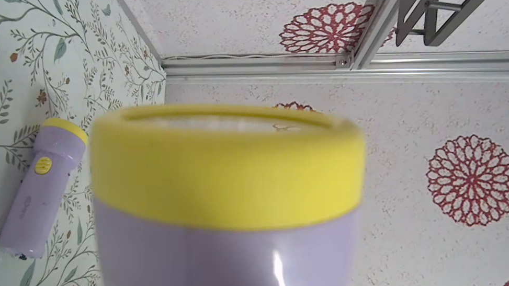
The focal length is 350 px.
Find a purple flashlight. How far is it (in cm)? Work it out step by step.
Position in the image: (58, 147)
Edges: (16, 254), (69, 122)
Size in pixels = sqrt((69 - 16)**2 + (254 - 122)**2) = 142 px
Physical size ~ 11.7 cm
Distance from the camera = focal length * physical size / size in pixels = 350 * 11.7 / 142 = 28.8 cm
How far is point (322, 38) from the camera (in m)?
0.66
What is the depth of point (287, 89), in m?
0.76
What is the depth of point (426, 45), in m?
0.42
